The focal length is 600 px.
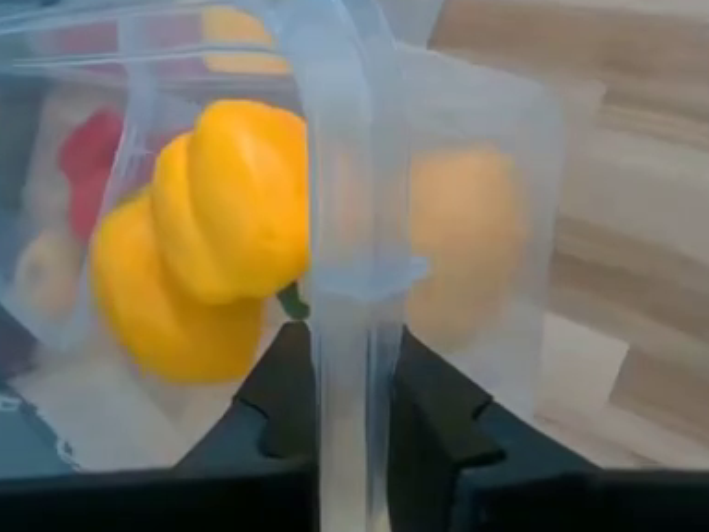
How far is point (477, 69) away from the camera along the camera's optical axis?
37.5cm

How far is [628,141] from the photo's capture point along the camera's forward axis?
12.92 inches

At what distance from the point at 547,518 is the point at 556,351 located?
317 mm

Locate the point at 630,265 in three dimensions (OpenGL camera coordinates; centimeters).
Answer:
(14.4, 0.1, -32.6)

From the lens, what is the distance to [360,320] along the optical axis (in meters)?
0.09

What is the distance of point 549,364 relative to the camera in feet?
1.14

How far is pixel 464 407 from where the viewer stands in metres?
0.07

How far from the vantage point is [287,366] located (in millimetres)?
84

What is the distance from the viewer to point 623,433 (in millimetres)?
324

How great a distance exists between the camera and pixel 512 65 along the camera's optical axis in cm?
36.3

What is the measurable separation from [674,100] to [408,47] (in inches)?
6.49

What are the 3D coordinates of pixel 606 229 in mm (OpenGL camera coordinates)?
(135, 20, -333)

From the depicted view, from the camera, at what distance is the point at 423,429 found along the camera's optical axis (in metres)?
0.07

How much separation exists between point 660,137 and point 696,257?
0.06 meters

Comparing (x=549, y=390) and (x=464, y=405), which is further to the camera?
(x=549, y=390)

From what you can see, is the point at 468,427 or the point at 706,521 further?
the point at 468,427

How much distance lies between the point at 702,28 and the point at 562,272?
14.1 cm

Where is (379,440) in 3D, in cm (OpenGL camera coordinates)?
(0.3, -2.6, -9.0)

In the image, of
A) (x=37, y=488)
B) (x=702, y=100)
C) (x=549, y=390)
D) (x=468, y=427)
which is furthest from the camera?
(x=549, y=390)

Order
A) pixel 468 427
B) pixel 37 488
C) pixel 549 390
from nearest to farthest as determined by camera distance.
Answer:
pixel 37 488 → pixel 468 427 → pixel 549 390

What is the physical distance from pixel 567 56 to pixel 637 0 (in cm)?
4.2

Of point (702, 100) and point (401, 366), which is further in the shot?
point (702, 100)

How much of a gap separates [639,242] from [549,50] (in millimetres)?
121
